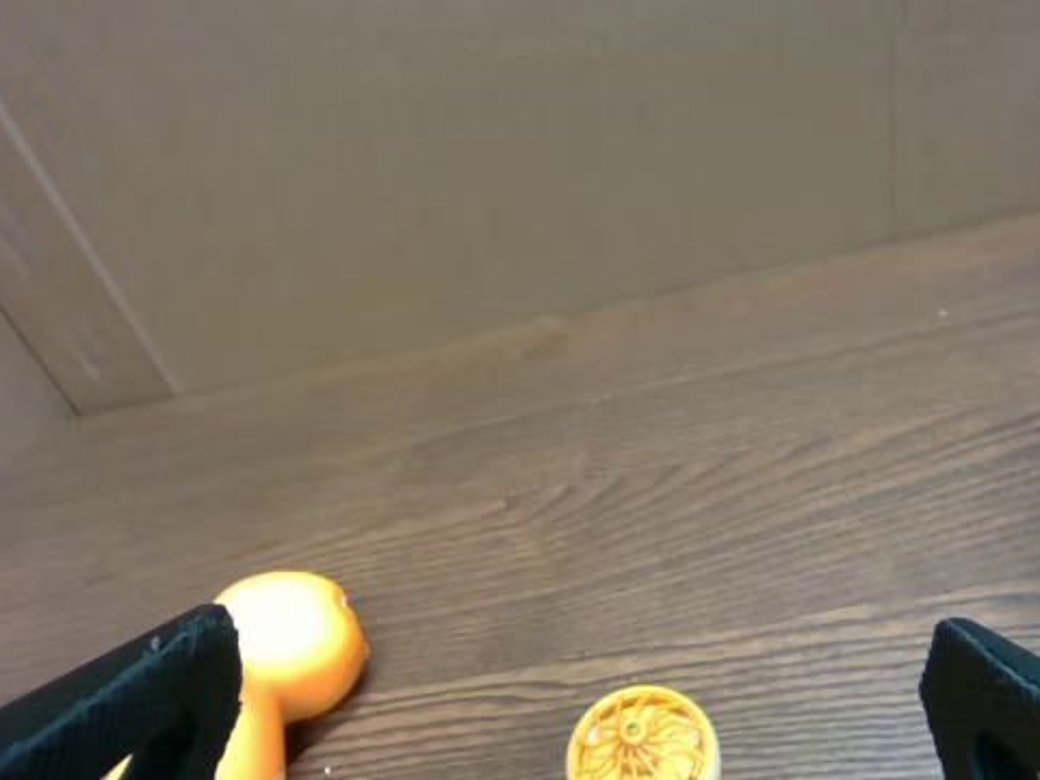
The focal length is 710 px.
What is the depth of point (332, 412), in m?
0.548
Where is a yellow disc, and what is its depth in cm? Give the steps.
Pixel: (640, 735)
Edges: (573, 732), (713, 732)
Span in the image = 713 - 573 = 140 px
Physical span ≈ 4.8 cm
Distance = focal length × physical span / span in the image = 710 × 4.8 / 140 = 24.3 cm
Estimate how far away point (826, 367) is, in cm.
44.9
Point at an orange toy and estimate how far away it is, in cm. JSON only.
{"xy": [291, 644], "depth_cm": 27.8}
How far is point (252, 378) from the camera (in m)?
0.642
